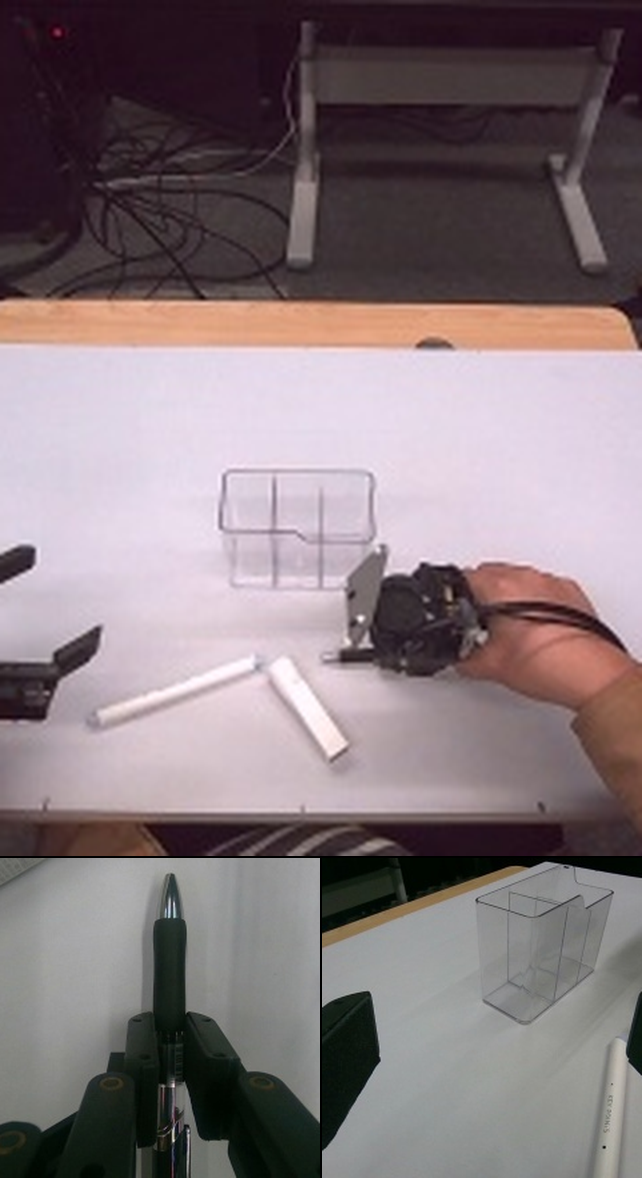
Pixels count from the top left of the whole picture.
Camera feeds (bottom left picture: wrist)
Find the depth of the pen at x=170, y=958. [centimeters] 8.7 cm
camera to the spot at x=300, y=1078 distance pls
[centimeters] 12.5 cm
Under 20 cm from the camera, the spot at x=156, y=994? yep
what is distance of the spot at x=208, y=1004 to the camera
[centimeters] 11.5 cm
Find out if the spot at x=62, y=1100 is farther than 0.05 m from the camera yep
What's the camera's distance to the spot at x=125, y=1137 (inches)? 2.0 in
